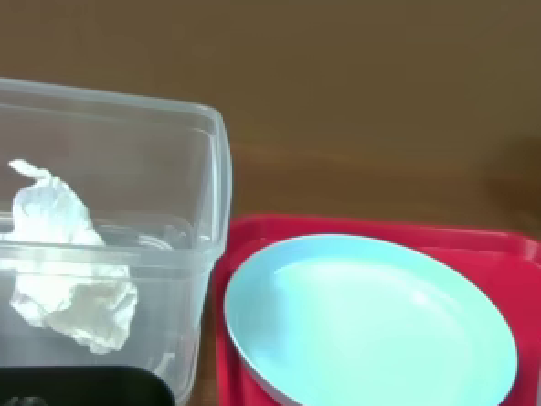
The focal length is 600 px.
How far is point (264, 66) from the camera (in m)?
0.585
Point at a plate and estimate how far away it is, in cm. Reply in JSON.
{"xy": [373, 339], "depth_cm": 38.3}
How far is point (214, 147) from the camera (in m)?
0.361
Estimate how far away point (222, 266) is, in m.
0.422
